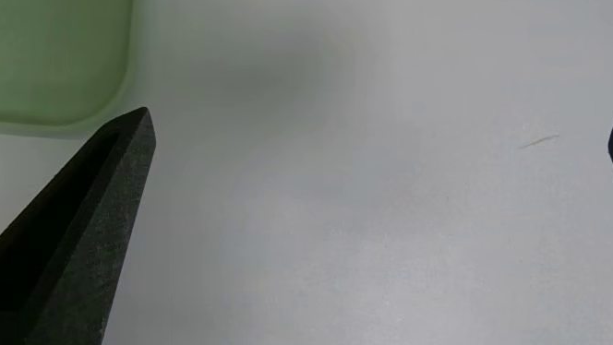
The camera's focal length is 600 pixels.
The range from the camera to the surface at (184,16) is 28.0 centimetres.
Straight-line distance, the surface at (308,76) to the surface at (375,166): 5.4 centimetres.
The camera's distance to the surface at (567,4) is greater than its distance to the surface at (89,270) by 20.3 centimetres.
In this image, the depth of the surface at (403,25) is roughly 28.7 centimetres.
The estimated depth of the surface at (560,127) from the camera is 29.2 centimetres.
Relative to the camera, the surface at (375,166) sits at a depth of 28.7 centimetres.
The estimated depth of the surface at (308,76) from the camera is 28.5 centimetres.
